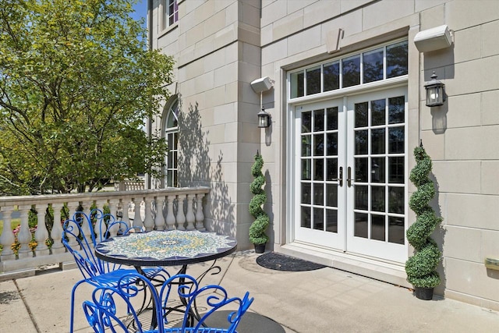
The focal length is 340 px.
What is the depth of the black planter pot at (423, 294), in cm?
323.4
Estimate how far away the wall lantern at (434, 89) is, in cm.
330.1
